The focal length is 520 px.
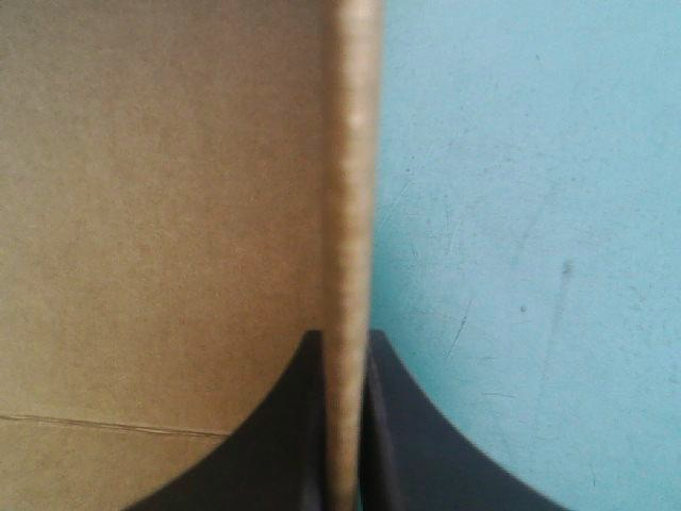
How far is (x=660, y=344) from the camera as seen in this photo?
1.047ft

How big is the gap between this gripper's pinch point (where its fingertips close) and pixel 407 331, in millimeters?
222

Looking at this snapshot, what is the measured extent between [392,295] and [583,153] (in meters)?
0.16

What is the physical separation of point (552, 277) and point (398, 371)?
0.27m

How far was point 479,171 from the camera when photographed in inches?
13.88

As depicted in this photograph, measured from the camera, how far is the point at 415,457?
72mm

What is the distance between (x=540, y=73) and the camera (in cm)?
36.1

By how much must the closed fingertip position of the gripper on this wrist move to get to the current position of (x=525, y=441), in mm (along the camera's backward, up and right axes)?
(-195, -94, 110)

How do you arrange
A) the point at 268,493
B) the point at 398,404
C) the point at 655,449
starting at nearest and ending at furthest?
the point at 268,493 → the point at 398,404 → the point at 655,449

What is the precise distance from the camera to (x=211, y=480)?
6.5cm

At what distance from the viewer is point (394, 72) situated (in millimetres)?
373

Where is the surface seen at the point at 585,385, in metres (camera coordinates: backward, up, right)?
(-0.319, -0.093, 0.148)

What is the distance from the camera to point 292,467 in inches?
2.70

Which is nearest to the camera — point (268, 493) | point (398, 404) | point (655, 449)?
point (268, 493)

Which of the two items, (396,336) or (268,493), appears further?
(396,336)

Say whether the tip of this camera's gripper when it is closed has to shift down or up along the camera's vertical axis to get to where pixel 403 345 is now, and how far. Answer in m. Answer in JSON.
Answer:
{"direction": "down", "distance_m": 0.041}

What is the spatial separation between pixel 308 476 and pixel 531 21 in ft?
1.23

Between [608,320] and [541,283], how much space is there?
0.04 metres

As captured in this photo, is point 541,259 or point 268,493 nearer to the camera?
point 268,493

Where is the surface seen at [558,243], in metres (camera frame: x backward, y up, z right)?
(-0.338, -0.008, 0.140)

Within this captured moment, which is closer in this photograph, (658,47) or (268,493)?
(268,493)

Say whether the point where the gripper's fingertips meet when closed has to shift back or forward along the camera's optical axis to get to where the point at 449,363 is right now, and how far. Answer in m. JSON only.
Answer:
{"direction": "forward", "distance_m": 0.208}

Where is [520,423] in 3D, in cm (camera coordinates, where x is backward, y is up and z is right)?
(-31.9, -11.6, 10.9)

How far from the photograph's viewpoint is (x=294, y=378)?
0.311 ft

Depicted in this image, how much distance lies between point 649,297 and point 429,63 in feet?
0.68

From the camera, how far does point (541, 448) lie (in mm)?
315

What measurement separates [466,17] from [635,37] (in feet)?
0.37
